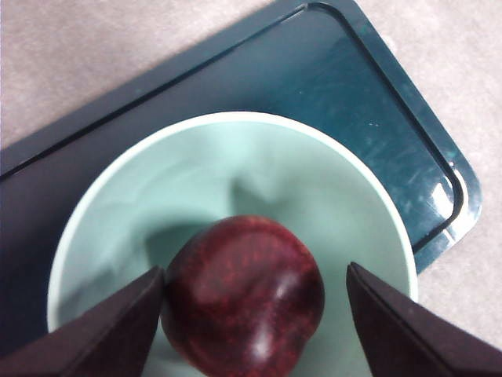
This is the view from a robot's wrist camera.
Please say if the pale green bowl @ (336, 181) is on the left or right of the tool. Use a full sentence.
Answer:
Horizontally, the pale green bowl @ (336, 181) is offset from the gripper to the right.
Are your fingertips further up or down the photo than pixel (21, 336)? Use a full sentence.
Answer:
In the photo, the fingertips appear further up.
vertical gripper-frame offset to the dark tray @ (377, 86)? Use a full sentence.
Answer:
Looking through the wrist camera, the vertical separation between the gripper's forward line and the dark tray @ (377, 86) is 5.4 centimetres up.
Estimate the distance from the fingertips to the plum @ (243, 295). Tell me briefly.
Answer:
The plum @ (243, 295) lies roughly 2.0 centimetres from the fingertips.
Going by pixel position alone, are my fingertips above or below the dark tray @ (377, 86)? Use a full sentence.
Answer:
The fingertips appear below the dark tray @ (377, 86) in the photo.
